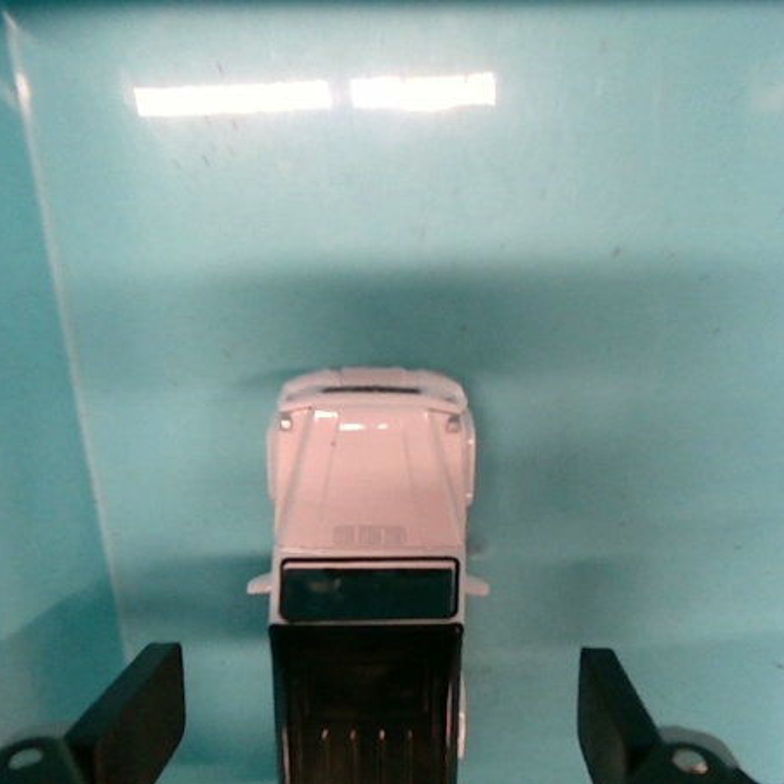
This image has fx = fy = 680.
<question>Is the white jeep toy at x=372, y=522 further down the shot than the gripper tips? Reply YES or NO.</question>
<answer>NO</answer>
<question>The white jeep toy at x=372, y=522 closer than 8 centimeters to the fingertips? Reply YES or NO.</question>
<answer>YES</answer>
